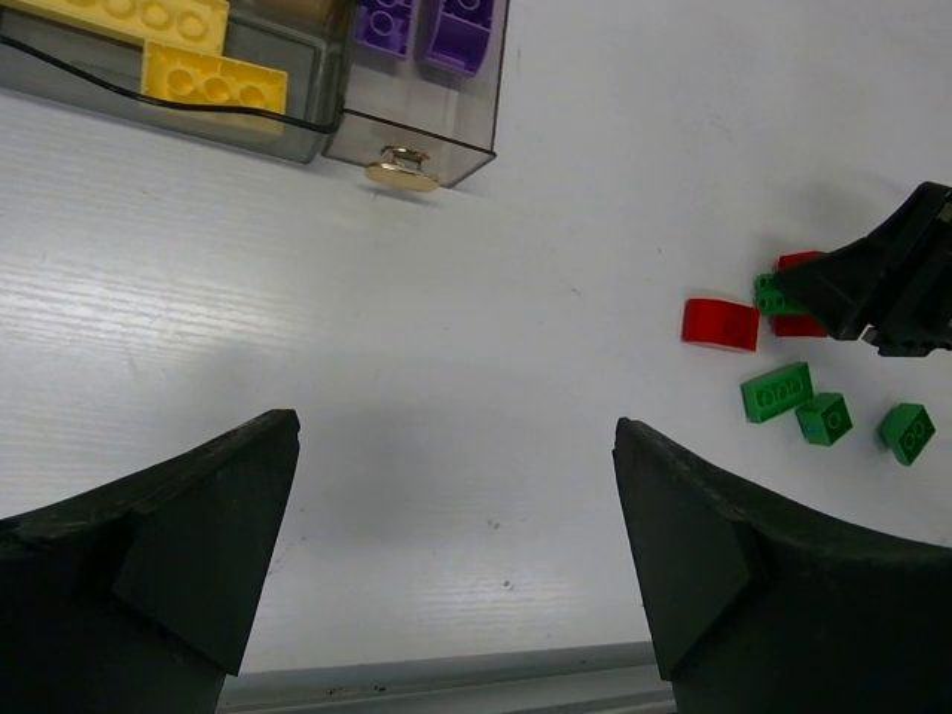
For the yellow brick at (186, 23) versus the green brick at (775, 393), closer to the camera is the yellow brick.
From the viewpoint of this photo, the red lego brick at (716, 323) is 41 cm away.
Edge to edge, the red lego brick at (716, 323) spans 3 cm.
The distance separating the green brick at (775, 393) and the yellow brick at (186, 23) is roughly 45 cm.
